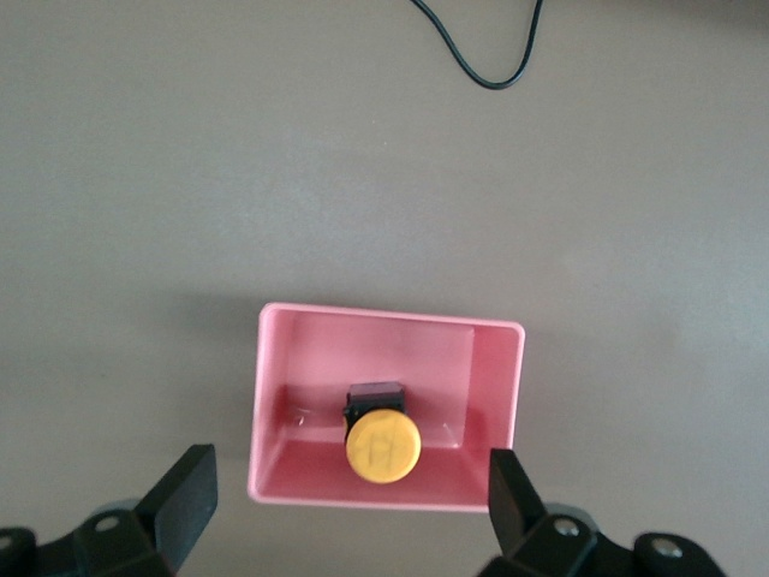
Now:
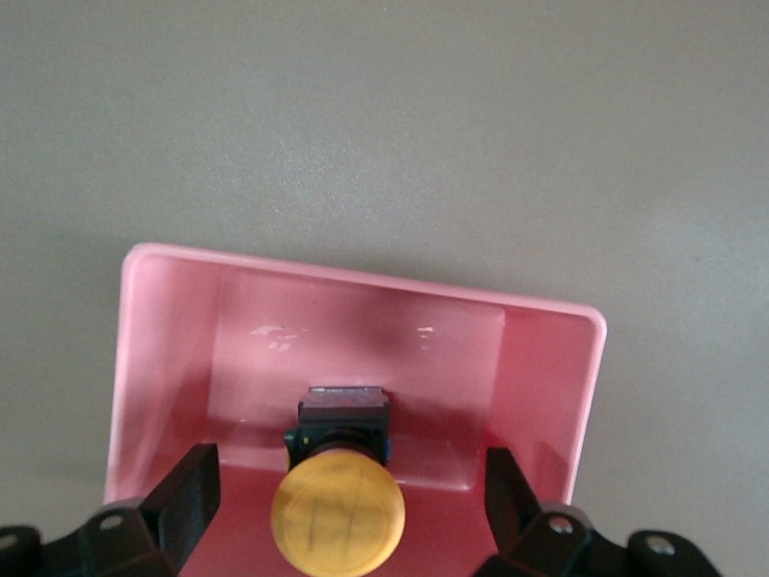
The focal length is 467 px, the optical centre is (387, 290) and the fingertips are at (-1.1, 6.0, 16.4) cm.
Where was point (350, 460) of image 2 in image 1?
[388, 414]
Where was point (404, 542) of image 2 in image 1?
[419, 468]
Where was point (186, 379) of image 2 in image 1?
[279, 384]
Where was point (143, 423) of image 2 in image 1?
[266, 409]
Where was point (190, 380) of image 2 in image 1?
[281, 385]
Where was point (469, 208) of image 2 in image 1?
[446, 263]
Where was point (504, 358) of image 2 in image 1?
[474, 359]
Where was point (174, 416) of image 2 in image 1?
[276, 407]
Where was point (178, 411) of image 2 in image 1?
[277, 404]
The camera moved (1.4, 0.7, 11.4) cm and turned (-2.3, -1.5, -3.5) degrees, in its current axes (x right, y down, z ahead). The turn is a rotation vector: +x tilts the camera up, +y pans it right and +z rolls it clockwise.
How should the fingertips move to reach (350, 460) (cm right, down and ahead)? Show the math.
In image 1: (388, 414)
Lens distortion: small
With the camera's turn undone = (388, 414) rotated by (2.3, 1.5, 3.5) degrees = (393, 394)
Parallax in y = 394 - 460 = -66 px
Pixels from centre = 394 - 290 = 104 px
Depth = (focal length · move down - pixels from centre · move ahead) / parallax = (467 · 0.7 - 104 · 11.4) / (-66) = (326.9 - 1185.6) / (-66) = -858.7 / (-66) = 13.0 cm
Right of the camera = (x - centre x) · depth / focal length = (350 - 387) · 13.0 / 467 = -1.0 cm
Down from the camera = (y - centre y) · depth / focal length = (460 - 290) · 13.0 / 467 = 4.7 cm
Offset = (right, down, depth) - fingertips = (-1.0, 4.7, 13.0) - (-1.1, 6.0, 16.4) = (0.1, -1.3, -3.4) cm
Between the fingers? maybe
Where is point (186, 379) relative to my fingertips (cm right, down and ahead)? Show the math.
In image 1: (279, 384)
Lens distortion: small
With the camera's turn undone = (279, 384) rotated by (2.3, 1.5, 3.5) degrees = (288, 358)
Parallax in x = 288 - 186 = 102 px
Pixels from centre = 288 - 387 = -99 px
Depth = (focal length · move right - pixels from centre · move ahead) / parallax = (467 · 1.4 - (-99) · 11.4) / 102 = (653.8 - (-1128.6)) / 102 = 1782.4 / 102 = 17.5 cm
Right of the camera = (x - centre x) · depth / focal length = (186 - 387) · 17.5 / 467 = -7.5 cm
Down from the camera = (y - centre y) · depth / focal length = (379 - 290) · 17.5 / 467 = 3.3 cm
Offset = (right, down, depth) - fingertips = (-7.5, 3.3, 17.5) - (-1.1, 6.0, 16.4) = (-6.4, -2.7, 1.1) cm
Between the fingers? no
